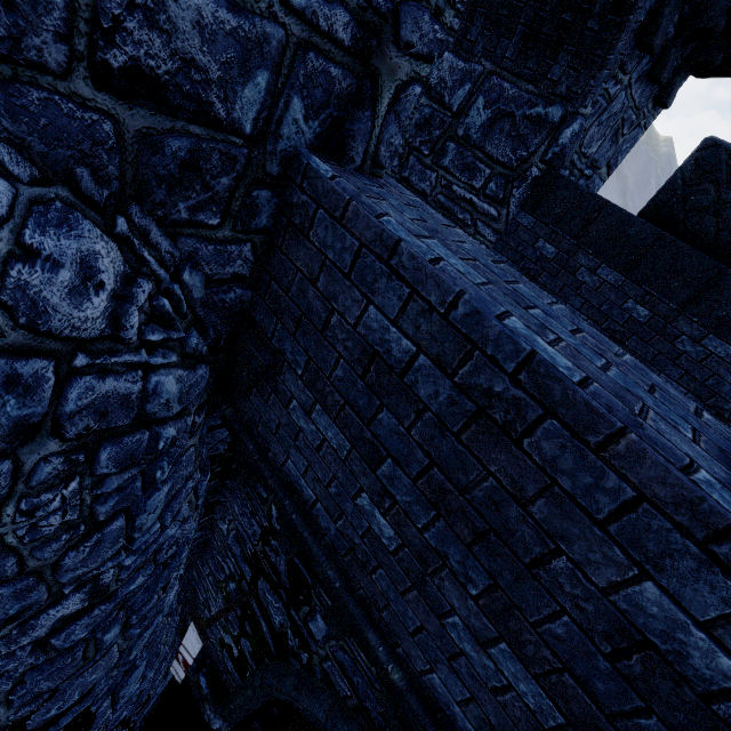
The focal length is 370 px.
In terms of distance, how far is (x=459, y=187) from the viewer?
5422 mm

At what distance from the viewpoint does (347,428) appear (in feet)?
8.70

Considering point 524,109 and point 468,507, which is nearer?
point 468,507

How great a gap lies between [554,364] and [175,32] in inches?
91.8

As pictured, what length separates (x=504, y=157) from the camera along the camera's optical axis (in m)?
4.93

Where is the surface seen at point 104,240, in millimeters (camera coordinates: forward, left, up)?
(1959, 1399, 670)

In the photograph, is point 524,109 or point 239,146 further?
point 524,109

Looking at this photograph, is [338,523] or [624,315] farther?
[624,315]

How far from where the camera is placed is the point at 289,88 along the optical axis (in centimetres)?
219

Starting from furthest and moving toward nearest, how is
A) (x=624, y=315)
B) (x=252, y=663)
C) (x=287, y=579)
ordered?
(x=252, y=663) > (x=287, y=579) > (x=624, y=315)

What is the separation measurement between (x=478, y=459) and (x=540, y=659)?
1.11 meters

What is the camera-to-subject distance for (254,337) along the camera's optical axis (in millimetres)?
3223

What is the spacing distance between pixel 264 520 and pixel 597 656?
4.05 meters

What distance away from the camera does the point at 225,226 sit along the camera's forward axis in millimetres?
2561

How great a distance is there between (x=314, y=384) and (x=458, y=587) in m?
1.65

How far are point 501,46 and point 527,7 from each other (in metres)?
0.42

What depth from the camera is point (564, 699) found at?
190cm

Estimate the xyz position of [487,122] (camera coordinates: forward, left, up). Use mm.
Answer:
(4996, -1663, 3318)

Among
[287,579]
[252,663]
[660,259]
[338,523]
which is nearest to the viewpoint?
[338,523]

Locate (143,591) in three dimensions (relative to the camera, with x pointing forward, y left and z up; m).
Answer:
(4.15, 2.52, -2.56)

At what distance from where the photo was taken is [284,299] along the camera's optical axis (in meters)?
2.87

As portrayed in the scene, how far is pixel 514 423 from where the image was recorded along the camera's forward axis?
1800 millimetres

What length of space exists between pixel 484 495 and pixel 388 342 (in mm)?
1020
